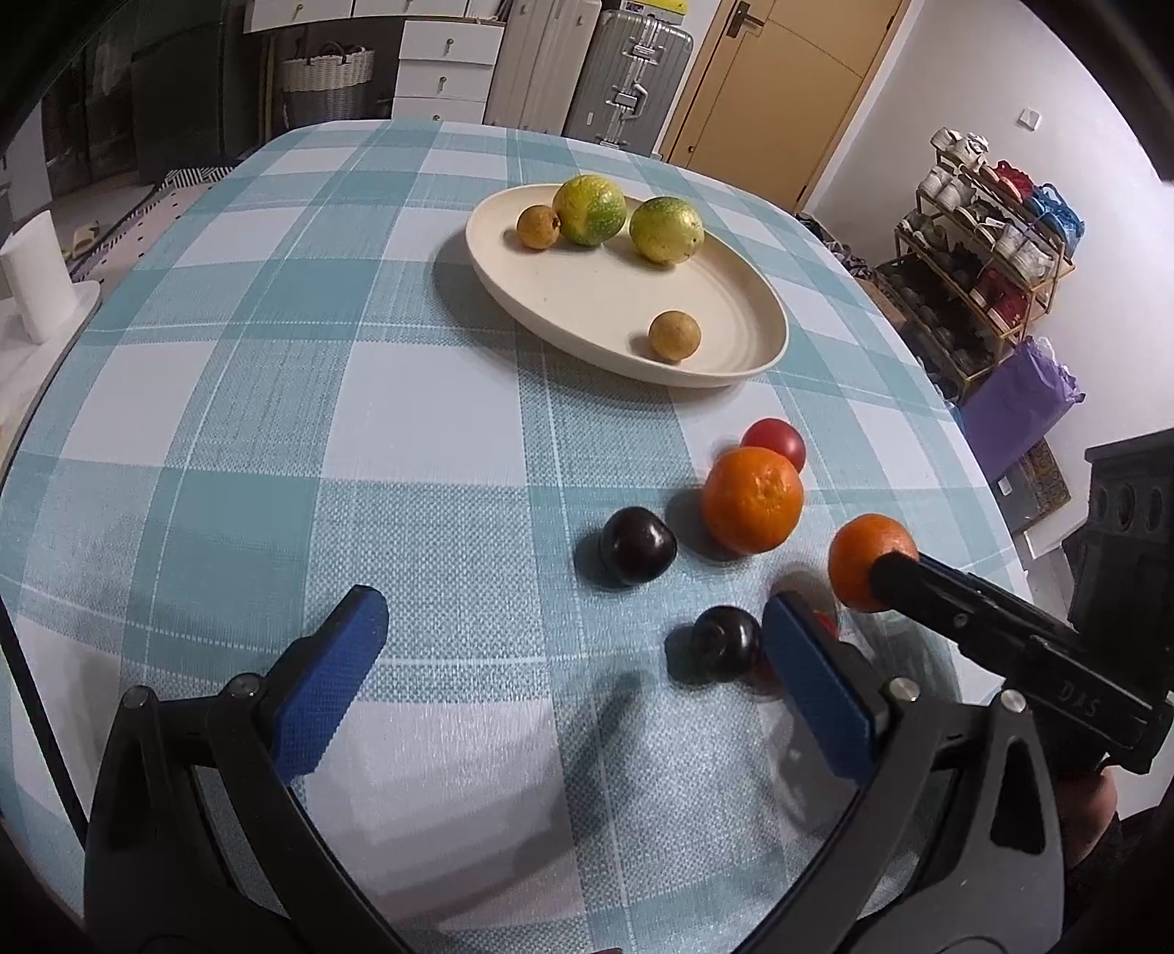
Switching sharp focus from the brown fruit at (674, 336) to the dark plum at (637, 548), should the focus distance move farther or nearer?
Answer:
Nearer.
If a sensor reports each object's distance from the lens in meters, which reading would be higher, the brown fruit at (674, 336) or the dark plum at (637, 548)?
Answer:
The brown fruit.
